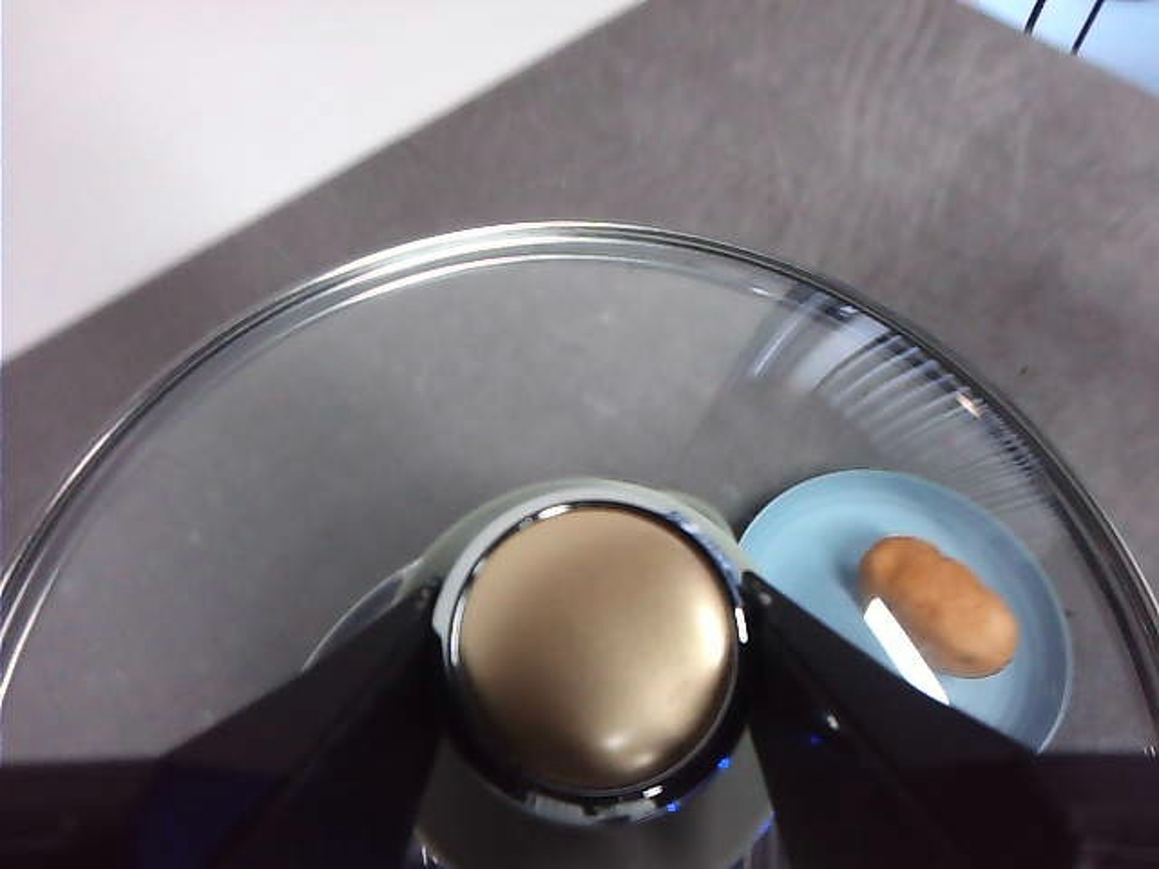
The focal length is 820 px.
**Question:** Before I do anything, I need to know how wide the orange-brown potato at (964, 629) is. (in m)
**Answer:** 0.050 meters

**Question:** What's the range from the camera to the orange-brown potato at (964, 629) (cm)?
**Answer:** 45.1 centimeters

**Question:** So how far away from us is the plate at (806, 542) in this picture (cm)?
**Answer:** 53.6 centimeters

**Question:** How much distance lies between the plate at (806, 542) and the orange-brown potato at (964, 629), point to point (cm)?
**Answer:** 11.2 centimeters

